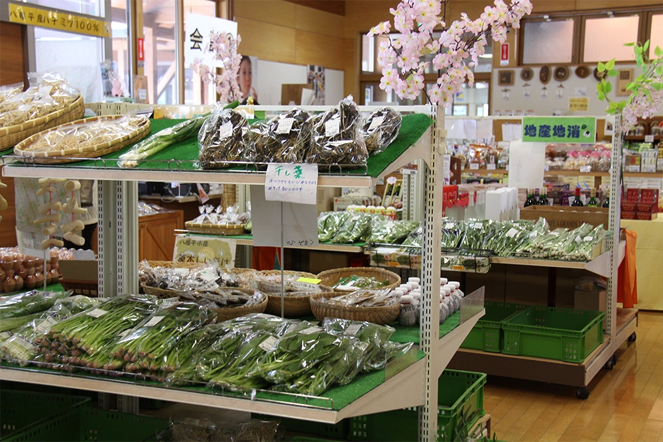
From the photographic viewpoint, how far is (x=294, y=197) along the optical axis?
210 cm

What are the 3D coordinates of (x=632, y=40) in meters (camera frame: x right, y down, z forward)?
(4.72, -2.83, 10.82)

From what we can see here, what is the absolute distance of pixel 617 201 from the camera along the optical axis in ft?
16.8

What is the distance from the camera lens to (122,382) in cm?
220

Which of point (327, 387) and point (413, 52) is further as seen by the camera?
point (413, 52)

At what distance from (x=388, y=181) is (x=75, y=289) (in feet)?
13.3

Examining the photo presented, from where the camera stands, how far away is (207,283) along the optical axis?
120 inches

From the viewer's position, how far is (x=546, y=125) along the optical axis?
17.4 ft

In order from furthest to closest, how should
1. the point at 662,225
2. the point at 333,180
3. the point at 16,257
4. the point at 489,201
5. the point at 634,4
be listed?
the point at 634,4 → the point at 662,225 → the point at 489,201 → the point at 16,257 → the point at 333,180

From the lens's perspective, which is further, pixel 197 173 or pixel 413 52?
pixel 413 52

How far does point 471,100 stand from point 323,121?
412 inches

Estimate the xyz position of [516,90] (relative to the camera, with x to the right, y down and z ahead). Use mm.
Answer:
(3112, -2193, 11578)

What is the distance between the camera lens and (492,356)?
4668 mm

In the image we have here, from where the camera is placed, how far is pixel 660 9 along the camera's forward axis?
35.0ft

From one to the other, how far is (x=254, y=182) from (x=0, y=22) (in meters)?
5.16

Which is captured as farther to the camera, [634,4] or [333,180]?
[634,4]

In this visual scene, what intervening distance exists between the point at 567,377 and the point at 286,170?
10.2ft

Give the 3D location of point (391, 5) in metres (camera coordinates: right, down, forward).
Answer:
(1.10, -3.96, 12.67)

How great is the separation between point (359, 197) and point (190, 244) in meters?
2.69

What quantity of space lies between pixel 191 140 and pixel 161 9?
698 centimetres

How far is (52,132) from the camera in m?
2.61

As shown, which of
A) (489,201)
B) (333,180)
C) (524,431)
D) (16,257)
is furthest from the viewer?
(489,201)

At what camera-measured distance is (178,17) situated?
30.2 feet
